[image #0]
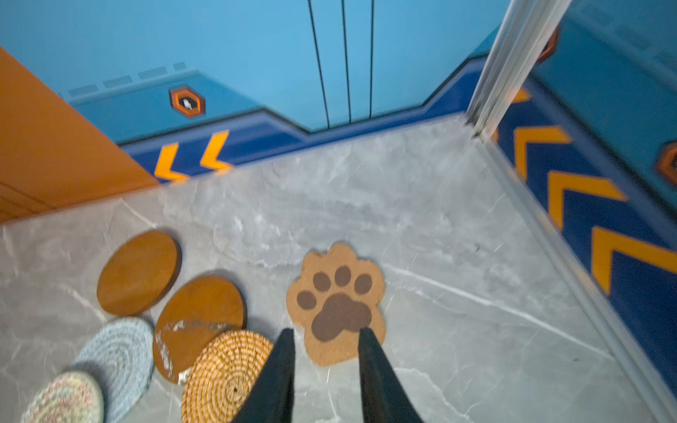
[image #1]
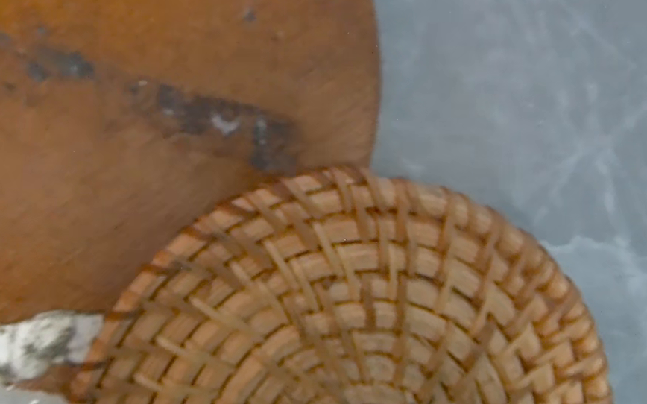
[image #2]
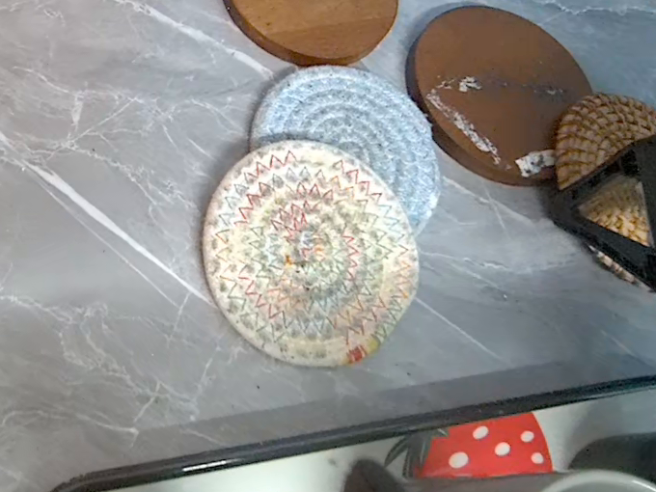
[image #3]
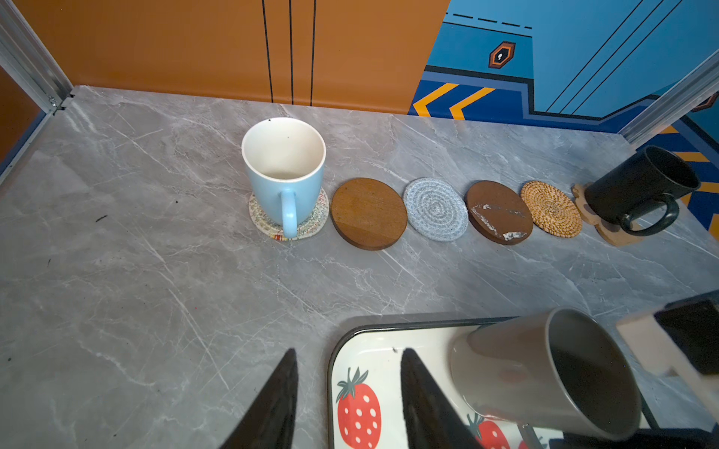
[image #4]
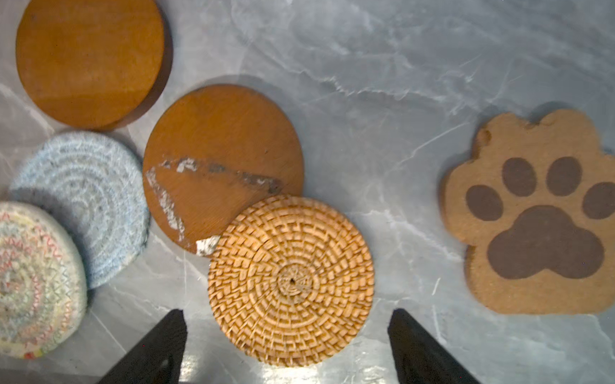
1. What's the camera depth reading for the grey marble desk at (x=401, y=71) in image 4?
16.7 centimetres
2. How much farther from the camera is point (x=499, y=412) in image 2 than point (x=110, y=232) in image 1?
25.9 centimetres
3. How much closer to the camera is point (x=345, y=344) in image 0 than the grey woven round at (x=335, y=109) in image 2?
12.3 centimetres
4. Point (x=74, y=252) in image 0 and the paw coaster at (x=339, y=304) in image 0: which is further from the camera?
point (x=74, y=252) in image 0
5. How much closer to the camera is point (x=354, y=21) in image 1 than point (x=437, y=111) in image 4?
7.5 centimetres
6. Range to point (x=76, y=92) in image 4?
15.5 centimetres
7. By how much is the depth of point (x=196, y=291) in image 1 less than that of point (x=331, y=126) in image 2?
29.4 centimetres
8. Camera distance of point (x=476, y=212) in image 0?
31.5 centimetres
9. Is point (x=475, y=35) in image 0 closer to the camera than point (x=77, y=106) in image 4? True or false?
false
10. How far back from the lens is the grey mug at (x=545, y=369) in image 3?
17.4 centimetres
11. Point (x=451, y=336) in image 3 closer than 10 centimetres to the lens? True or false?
false
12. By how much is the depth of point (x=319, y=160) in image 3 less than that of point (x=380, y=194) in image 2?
9.2 centimetres
